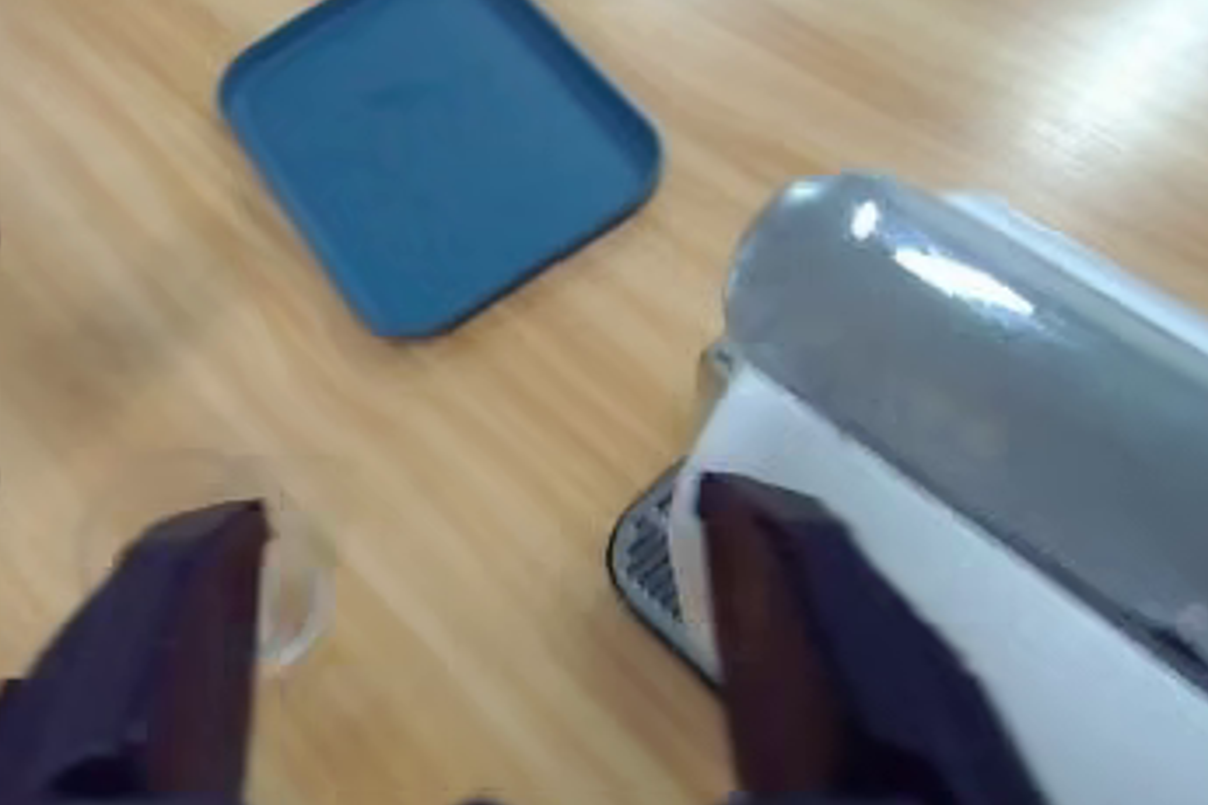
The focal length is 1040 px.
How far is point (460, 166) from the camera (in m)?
0.526
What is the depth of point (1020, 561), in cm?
17.1
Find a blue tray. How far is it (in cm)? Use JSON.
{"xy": [442, 145], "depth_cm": 53.5}
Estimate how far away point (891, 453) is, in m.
0.182
